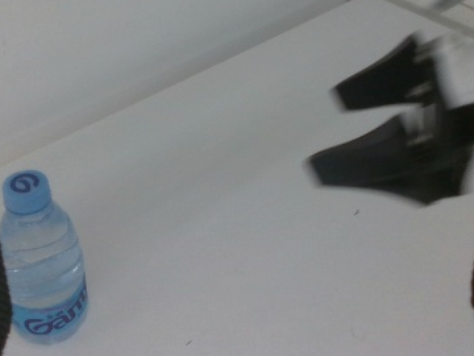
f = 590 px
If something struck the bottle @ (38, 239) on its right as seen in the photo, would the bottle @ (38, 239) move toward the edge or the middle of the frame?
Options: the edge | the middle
the edge
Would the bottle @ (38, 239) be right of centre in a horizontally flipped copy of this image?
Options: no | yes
yes
